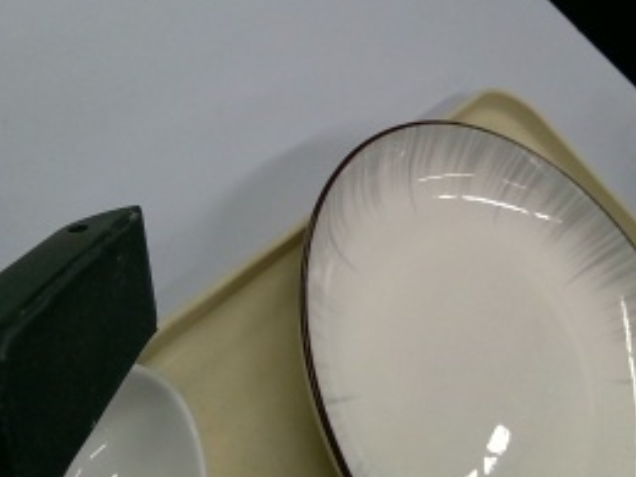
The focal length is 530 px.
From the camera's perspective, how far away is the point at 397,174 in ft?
0.653

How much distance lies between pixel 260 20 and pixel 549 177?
15.1cm

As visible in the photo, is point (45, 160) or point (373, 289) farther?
point (373, 289)

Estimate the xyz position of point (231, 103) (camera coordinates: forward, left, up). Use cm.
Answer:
(21.5, 3.4, 5.4)

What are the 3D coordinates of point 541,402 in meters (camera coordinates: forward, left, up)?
(0.205, -0.088, -0.065)

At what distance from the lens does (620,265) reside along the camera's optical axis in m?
0.227

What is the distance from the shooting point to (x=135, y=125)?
7.49 inches

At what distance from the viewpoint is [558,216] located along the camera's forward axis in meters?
0.232

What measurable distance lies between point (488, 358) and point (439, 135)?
90mm

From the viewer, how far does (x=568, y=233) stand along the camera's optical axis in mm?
233

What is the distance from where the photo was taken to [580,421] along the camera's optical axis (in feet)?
0.673

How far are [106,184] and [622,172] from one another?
1.026 ft

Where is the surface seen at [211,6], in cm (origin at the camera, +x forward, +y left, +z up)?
(23.7, 4.7, 10.5)

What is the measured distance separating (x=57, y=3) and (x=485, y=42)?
24.8cm

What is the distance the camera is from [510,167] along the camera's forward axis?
0.740 ft

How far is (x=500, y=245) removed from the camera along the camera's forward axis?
23.4 cm

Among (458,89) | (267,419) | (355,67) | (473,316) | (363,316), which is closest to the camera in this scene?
(267,419)

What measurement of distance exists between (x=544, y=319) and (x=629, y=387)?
0.042 meters

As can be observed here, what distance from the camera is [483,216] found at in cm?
23.0

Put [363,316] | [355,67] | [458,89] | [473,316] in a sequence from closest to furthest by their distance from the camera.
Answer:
[363,316], [473,316], [355,67], [458,89]

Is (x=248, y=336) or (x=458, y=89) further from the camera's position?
(x=458, y=89)

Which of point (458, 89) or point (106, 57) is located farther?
point (458, 89)

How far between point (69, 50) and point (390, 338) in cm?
15.5
